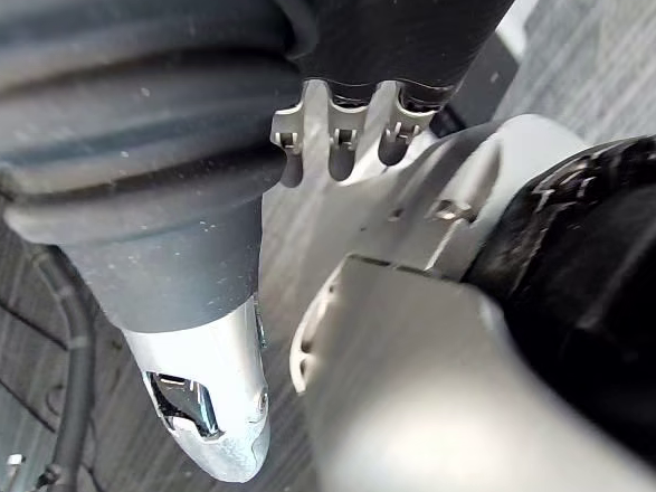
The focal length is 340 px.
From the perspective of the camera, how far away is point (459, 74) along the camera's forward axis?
97 mm

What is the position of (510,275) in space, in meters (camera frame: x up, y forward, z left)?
(-0.012, 0.142, -0.073)

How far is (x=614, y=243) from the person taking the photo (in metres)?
0.11

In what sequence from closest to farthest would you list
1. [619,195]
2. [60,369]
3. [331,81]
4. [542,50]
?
[331,81], [619,195], [542,50], [60,369]

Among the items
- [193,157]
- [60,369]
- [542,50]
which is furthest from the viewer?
[60,369]

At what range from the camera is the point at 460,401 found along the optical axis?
0.12m

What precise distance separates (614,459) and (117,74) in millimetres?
125

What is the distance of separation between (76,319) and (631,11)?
106.6 centimetres

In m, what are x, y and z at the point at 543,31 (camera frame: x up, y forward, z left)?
(0.318, 0.529, -0.319)

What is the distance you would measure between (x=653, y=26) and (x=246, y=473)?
0.75m

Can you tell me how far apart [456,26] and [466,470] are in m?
0.12

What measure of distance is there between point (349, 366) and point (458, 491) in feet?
0.25

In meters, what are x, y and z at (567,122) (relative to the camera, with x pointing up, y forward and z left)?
(0.192, 0.558, -0.372)

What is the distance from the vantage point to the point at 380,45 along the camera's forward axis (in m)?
0.07

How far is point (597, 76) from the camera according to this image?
0.54 metres

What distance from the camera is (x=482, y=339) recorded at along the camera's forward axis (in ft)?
0.41

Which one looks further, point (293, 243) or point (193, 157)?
point (293, 243)

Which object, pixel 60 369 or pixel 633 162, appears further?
pixel 60 369

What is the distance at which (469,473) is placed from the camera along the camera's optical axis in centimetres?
10.3

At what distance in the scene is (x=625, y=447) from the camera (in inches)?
3.32

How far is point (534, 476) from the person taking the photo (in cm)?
9.3

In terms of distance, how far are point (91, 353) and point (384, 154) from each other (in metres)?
0.72

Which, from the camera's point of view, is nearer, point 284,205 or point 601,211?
point 601,211
